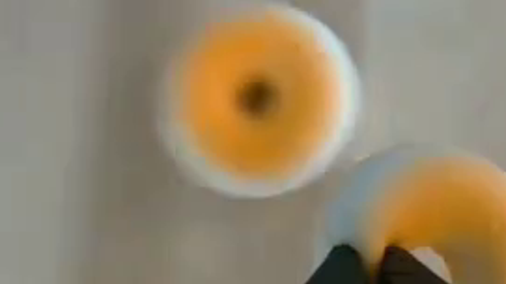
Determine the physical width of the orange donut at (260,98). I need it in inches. It's about 1.9 in across.
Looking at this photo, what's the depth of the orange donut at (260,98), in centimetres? Somewhere near 14.9 cm.
